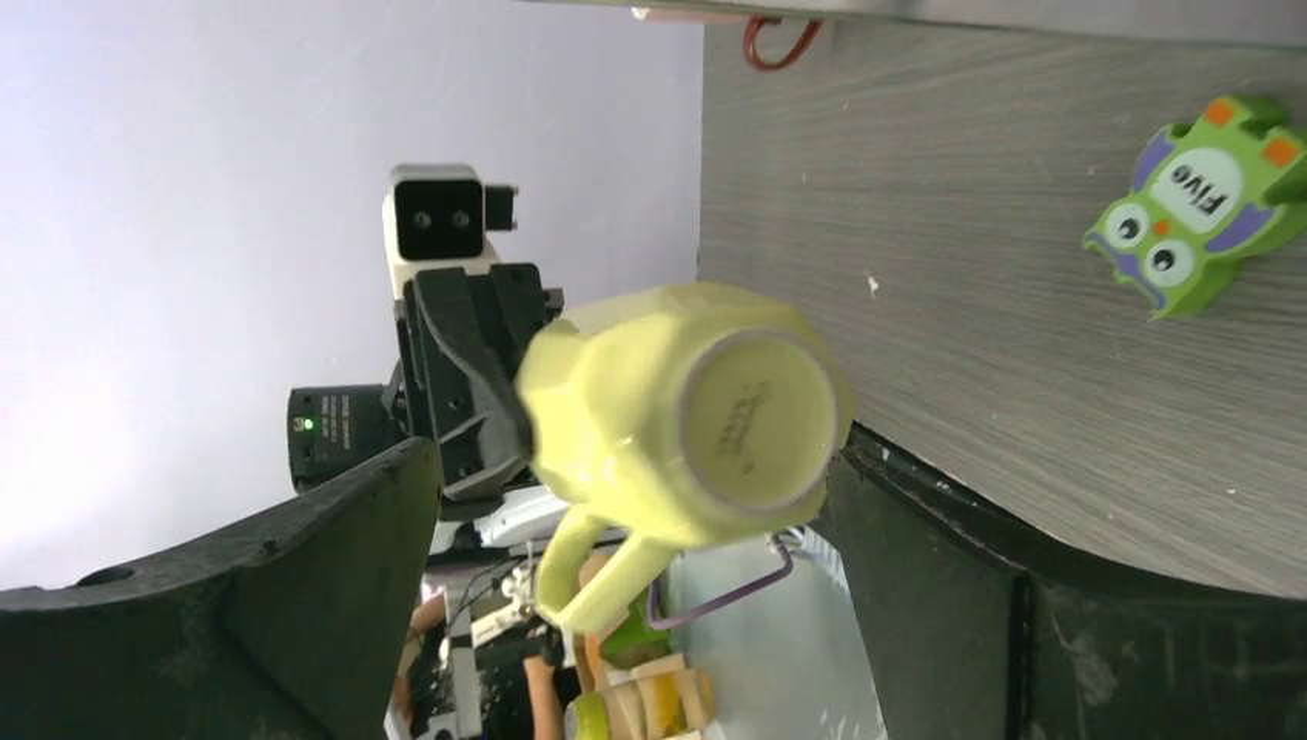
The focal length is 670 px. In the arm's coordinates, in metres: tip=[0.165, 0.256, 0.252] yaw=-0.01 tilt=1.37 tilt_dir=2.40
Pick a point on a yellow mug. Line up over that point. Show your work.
Yellow mug: at (683, 389)
Spot straight below the gripper: (668, 456)
Gap right in the picture ≈ -0.002 m
Gap up in the picture ≈ 0.014 m
Picture right, in the arm's axes = (cos(yaw), sin(yaw)) = (cos(-0.01), sin(-0.01)) = (1.000, -0.010)
Picture up, in the arm's axes = (-sin(yaw), cos(yaw)) = (0.010, 1.000)
Move = gap right × picture right + gap up × picture up = -0.002 × (1.000, -0.010) + 0.014 × (0.010, 1.000) = (-0.002, 0.014) m
New position = tip + move = (0.165, 0.256) + (-0.002, 0.014) = (0.163, 0.270) m
Distance to move = √((-0.002)² + 0.014²) = 0.014 m
Lined up already (within 0.02 m)? 0.014 < 0.02, so yes
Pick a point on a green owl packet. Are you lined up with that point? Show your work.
Green owl packet: at (1209, 211)
Spot straight below the gripper: (668, 456)
Gap right in the picture ≈ -0.037 m, after correcting for the viewing angle (in raw pixels, the point is right of the landing spot)
Gap up in the picture ≈ 0.062 m
Picture right, in the arm's axes = (cos(yaw), sin(yaw)) = (cos(-0.01), sin(-0.01)) = (1.000, -0.010)
Picture up, in the arm's axes = (-sin(yaw), cos(yaw)) = (0.010, 1.000)
Move = gap right × picture right + gap up × picture up = -0.037 × (1.000, -0.010) + 0.062 × (0.010, 1.000) = (-0.036, 0.062) m
New position = tip + move = (0.165, 0.256) + (-0.036, 0.062) = (0.129, 0.318) m
Distance to move = √((-0.036)² + 0.062²) = 0.072 m
Lined up (within 0.02 m)? 0.072 ≥ 0.02, so no
